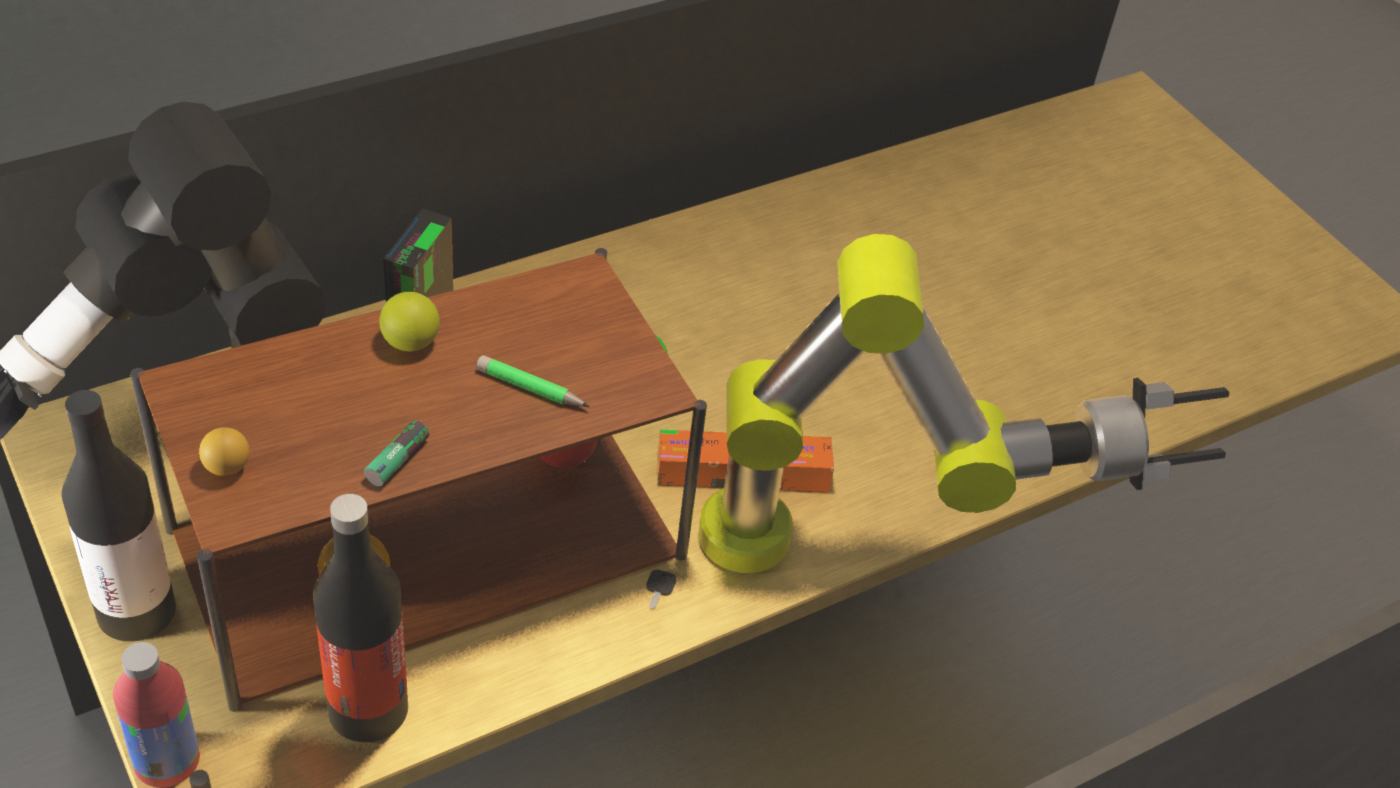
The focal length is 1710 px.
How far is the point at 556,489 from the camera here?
6.030 feet

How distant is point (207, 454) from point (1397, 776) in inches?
57.68

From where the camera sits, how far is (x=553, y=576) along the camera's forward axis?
175.8cm

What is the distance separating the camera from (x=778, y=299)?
2.083m

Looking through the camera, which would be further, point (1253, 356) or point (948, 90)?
point (948, 90)

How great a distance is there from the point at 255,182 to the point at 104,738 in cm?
112.7

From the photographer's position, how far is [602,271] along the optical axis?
1746 mm

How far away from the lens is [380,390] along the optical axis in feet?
5.270

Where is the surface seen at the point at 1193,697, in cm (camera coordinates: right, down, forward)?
(74.8, 46.0, 258.8)

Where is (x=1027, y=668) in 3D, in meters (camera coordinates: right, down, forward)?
(0.498, 0.418, 2.598)

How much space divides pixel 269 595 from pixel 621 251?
64.9 centimetres

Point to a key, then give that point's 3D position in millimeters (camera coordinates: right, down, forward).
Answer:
(660, 585), at (-41, 198, 1764)

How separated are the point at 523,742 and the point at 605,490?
725mm

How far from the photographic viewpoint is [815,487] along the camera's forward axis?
1869 mm

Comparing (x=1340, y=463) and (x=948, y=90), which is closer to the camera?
(x=948, y=90)

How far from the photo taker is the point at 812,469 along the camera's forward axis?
6.061 ft

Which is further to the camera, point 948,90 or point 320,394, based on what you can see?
point 948,90

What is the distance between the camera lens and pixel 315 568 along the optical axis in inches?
68.45
